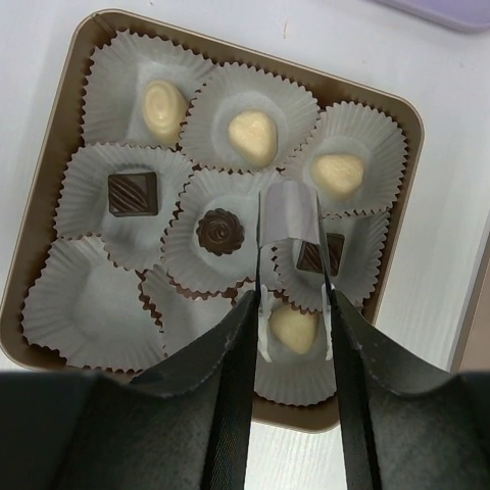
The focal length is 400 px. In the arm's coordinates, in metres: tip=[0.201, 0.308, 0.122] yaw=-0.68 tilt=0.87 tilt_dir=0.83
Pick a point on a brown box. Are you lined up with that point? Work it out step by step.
Brown box: pixel (98, 30)
Spot straight below the gripper: (285, 282)
Error right in the picture ≈ -0.093 m
Error up in the picture ≈ 0.131 m
Picture right, in the arm's axes = (cos(yaw), sin(yaw)) = (cos(-0.68), sin(-0.68)) = (0.778, -0.629)
Picture up, in the arm's axes = (-sin(yaw), cos(yaw)) = (0.629, 0.778)
Move = error right · picture right + error up · picture up = -0.093 · (0.778, -0.629) + 0.131 · (0.629, 0.778) = (0.010, 0.160) m
Goal = tip + move = (0.201, 0.308) + (0.010, 0.160) = (0.211, 0.468) m
Distance to move = √(0.010² + 0.160²) = 0.160 m
Lined up (within 0.02 m)? 0.160 ≥ 0.02, so no
